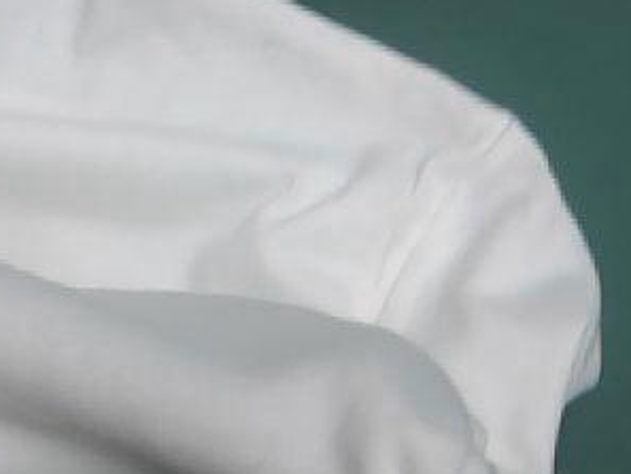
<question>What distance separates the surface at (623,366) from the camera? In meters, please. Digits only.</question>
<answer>0.285</answer>
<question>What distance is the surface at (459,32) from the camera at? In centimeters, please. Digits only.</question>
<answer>30.5</answer>
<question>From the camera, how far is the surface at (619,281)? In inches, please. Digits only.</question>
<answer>11.4</answer>
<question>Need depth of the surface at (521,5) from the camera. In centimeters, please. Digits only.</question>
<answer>30.5</answer>
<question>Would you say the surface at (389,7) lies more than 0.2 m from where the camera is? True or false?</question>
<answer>True.</answer>
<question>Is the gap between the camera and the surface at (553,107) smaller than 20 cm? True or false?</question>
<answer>False.</answer>
